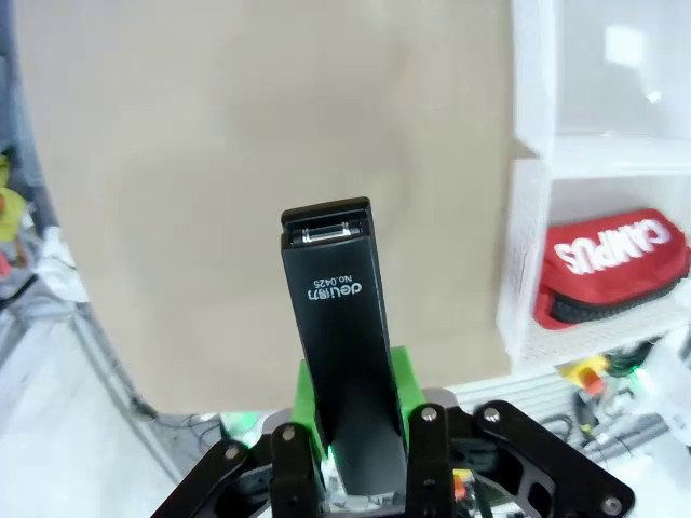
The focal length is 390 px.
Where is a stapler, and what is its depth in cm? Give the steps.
Location: (337, 313)
Edge pixels: (304, 357), (389, 343)
Apparent size = √((389 - 304)² + (357 - 343)²) = 86 px
Real size ≈ 2.7 cm
Distance from the camera = focal length × real size / apparent size = 390 × 2.7 / 86 = 12.2 cm
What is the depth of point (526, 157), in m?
0.325
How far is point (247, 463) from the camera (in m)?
0.103
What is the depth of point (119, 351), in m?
0.409
